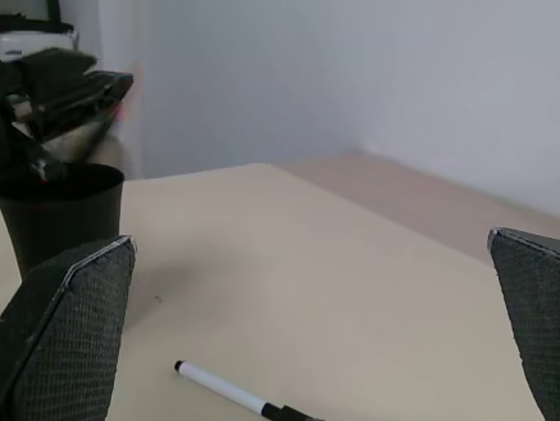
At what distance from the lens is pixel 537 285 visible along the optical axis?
0.279 feet

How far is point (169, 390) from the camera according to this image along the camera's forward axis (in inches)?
12.35

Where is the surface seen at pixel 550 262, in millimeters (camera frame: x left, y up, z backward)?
(-43, -8, -81)

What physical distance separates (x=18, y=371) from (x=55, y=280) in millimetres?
17

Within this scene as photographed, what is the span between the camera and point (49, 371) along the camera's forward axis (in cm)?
6.3

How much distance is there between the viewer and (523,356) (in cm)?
8.9

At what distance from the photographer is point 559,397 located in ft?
0.26

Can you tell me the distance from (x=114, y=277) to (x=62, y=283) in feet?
0.06

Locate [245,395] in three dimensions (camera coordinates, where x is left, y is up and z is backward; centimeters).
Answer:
(2.1, -11.4, -30.8)

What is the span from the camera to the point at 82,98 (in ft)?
0.90

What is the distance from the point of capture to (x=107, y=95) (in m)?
0.29

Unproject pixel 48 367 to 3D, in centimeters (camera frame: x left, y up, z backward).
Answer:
(3.0, -2.0, -6.3)

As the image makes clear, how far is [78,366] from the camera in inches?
2.80

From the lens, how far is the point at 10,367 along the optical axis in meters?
0.06
